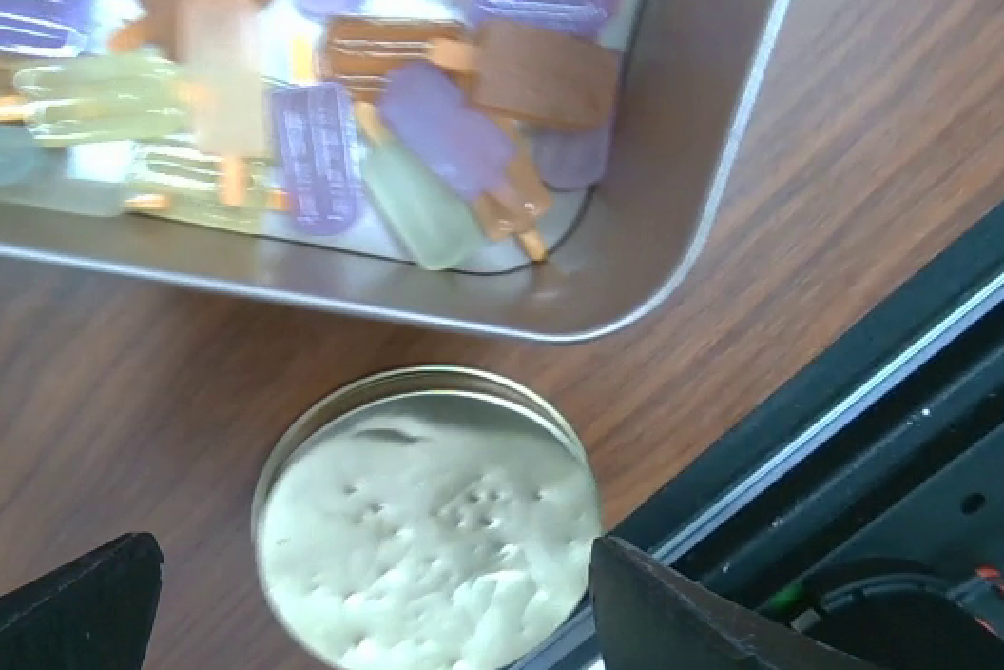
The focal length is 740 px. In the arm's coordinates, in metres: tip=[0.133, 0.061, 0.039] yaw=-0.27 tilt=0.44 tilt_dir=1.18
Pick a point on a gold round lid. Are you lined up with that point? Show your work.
Gold round lid: pixel (423, 524)
Spot straight below the gripper: (373, 502)
Error right in the picture ≈ 0.012 m
Error up in the picture ≈ -0.006 m
Picture right, in the arm's axes = (cos(yaw), sin(yaw)) = (cos(-0.27), sin(-0.27)) = (0.964, -0.267)
Picture up, in the arm's axes = (-sin(yaw), cos(yaw)) = (0.267, 0.964)
Move = error right × picture right + error up × picture up = 0.012 × (0.964, -0.267) + (-0.006) × (0.267, 0.964) = (0.010, -0.009) m
New position = tip + move = (0.133, 0.061) + (0.010, -0.009) = (0.143, 0.052) m
Distance to move = √(0.010² + (-0.009)²) = 0.013 m
Lined up (within 0.02 m)? 0.013 < 0.02, so yes
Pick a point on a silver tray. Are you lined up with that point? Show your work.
Silver tray: pixel (689, 197)
Spot straight below the gripper: (373, 502)
Error right in the picture ≈ 0.050 m
Error up in the picture ≈ 0.069 m
Picture right, in the arm's axes = (cos(yaw), sin(yaw)) = (cos(-0.27), sin(-0.27)) = (0.964, -0.267)
Picture up, in the arm's axes = (-sin(yaw), cos(yaw)) = (0.267, 0.964)
Move = error right × picture right + error up × picture up = 0.050 × (0.964, -0.267) + 0.069 × (0.267, 0.964) = (0.067, 0.053) m
New position = tip + move = (0.133, 0.061) + (0.067, 0.053) = (0.200, 0.114) m
Distance to move = √(0.067² + 0.053²) = 0.085 m
Lined up (within 0.02 m)? 0.085 ≥ 0.02, so no
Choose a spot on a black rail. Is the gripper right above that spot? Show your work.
Black rail: pixel (860, 444)
Spot straight below the gripper: (373, 502)
Error right in the picture ≈ 0.124 m
Error up in the picture ≈ 0.004 m
Picture right, in the arm's axes = (cos(yaw), sin(yaw)) = (cos(-0.27), sin(-0.27)) = (0.964, -0.267)
Picture up, in the arm's axes = (-sin(yaw), cos(yaw)) = (0.267, 0.964)
Move = error right × picture right + error up × picture up = 0.124 × (0.964, -0.267) + 0.004 × (0.267, 0.964) = (0.121, -0.029) m
New position = tip + move = (0.133, 0.061) + (0.121, -0.029) = (0.254, 0.032) m
Distance to move = √(0.121² + (-0.029)²) = 0.124 m
Lined up (within 0.02 m)? 0.124 ≥ 0.02, so no
